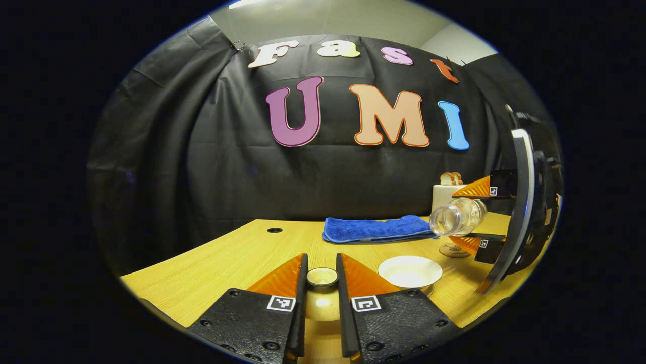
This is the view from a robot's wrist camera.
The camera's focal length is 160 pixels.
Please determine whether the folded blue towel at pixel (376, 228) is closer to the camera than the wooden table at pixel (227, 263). No
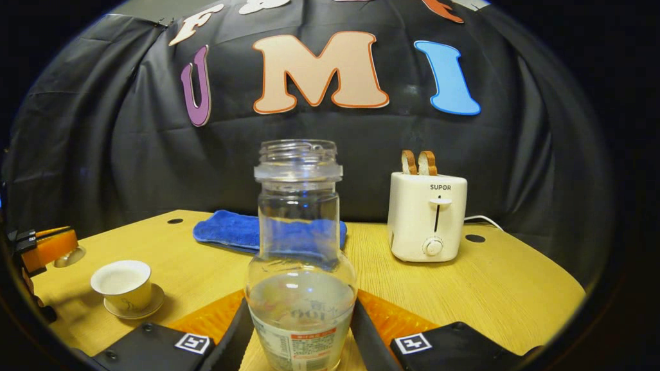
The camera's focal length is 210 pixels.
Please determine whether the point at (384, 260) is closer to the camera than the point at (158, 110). Yes
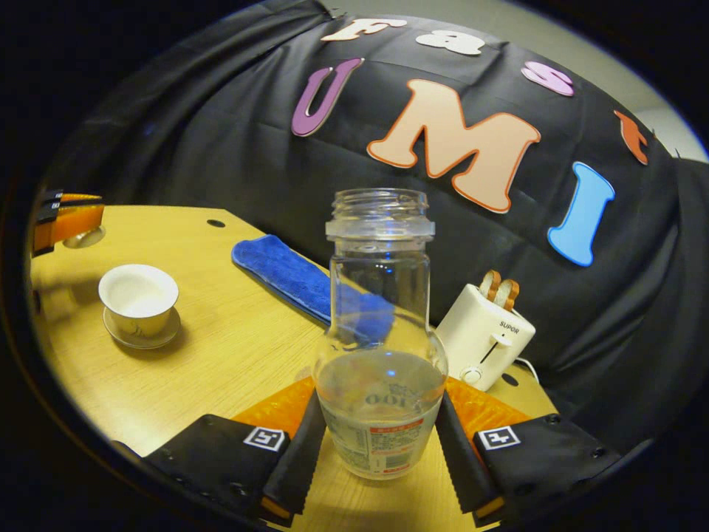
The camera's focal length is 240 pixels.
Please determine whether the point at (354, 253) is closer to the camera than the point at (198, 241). Yes
